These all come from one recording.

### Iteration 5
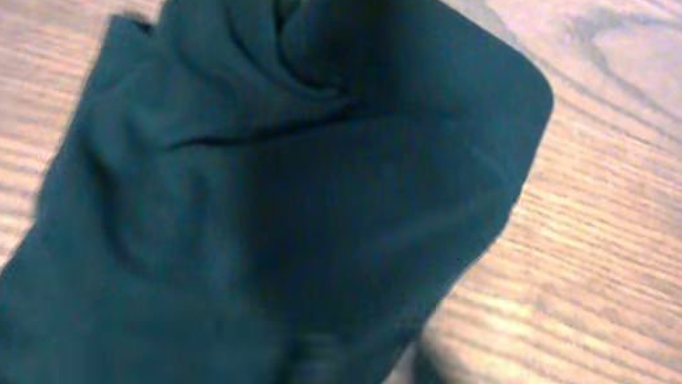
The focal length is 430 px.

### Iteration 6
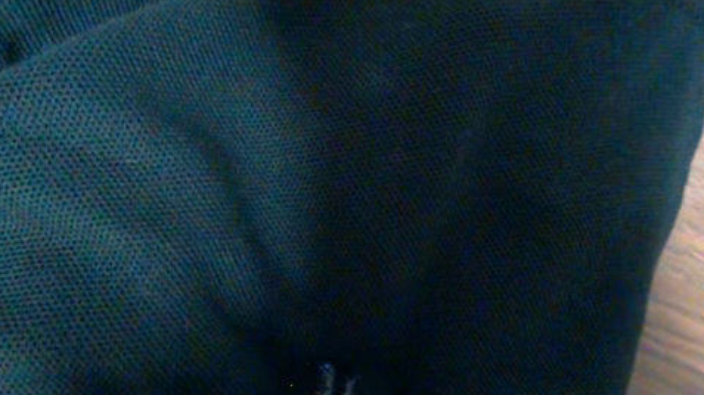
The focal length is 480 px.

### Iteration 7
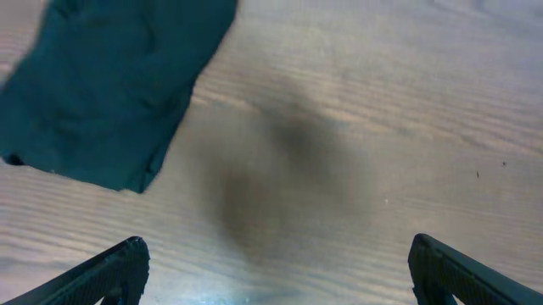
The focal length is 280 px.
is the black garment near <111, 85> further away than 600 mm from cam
nope
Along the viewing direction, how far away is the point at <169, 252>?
about 259 mm
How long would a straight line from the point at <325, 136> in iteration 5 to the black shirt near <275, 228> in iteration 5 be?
about 56 mm
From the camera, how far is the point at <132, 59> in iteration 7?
about 296 mm
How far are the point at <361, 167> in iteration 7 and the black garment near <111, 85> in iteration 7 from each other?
about 278 mm
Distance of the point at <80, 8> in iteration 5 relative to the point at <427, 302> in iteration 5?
about 243 mm
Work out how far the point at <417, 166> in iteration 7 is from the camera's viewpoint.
about 310 mm
